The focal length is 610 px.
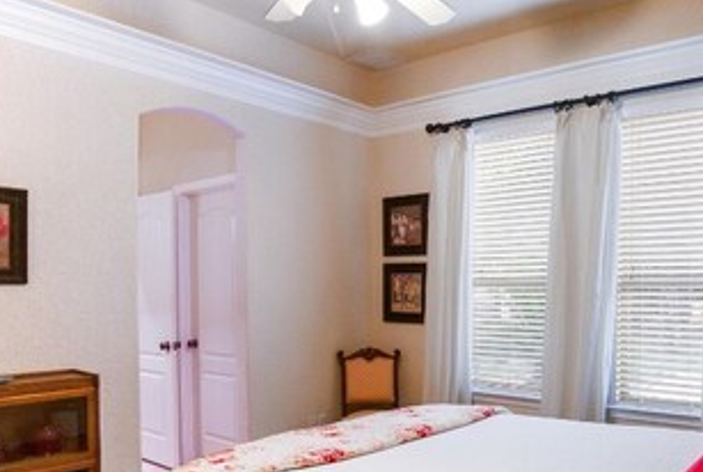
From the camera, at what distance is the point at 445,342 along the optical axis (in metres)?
4.00

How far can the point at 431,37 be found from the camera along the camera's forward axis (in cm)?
415

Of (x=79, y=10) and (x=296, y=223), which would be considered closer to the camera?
(x=79, y=10)

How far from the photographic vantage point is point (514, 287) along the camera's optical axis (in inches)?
151

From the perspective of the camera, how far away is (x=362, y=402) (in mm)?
4256

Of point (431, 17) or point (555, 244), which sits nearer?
point (431, 17)

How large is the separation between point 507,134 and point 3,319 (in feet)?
9.63

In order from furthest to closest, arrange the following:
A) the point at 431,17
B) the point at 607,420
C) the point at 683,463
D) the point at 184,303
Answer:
1. the point at 184,303
2. the point at 607,420
3. the point at 431,17
4. the point at 683,463

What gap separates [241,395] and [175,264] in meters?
1.30

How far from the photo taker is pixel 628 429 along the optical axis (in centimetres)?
220

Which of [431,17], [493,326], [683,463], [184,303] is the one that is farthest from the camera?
[184,303]

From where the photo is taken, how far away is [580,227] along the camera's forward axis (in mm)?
3424

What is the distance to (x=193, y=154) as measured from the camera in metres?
4.88

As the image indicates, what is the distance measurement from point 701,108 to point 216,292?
3.38 metres

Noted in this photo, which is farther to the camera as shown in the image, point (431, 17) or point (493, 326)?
point (493, 326)

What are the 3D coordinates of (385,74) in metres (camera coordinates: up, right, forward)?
(1.22, 0.30, 4.82)

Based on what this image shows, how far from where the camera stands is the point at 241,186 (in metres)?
4.05

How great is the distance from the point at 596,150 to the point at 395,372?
2.05 meters

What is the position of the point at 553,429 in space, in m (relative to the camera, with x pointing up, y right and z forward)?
(-0.78, 0.81, 2.29)

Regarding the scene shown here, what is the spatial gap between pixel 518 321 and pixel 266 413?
1.75m

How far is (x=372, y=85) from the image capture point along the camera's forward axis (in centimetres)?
489

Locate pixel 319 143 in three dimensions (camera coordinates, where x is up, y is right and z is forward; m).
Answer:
(0.63, -0.19, 4.46)

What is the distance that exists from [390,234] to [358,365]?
3.24ft
